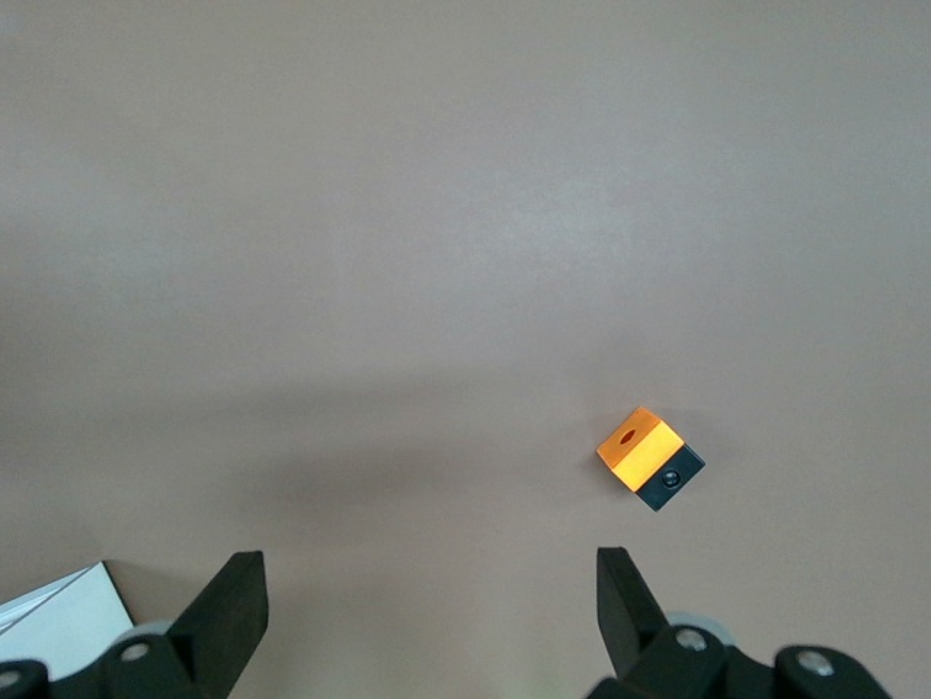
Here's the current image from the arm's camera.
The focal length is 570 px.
Q: Lateral offset direction of the orange cube @ x=650, y=457 relative to the TCP: left or right? Tell me briefly.
A: Hmm, right.
Q: How far forward, along the gripper's axis, is the orange cube @ x=650, y=457 from the tips of the jaws? Tell me briefly.
A: Close to 385 millimetres.
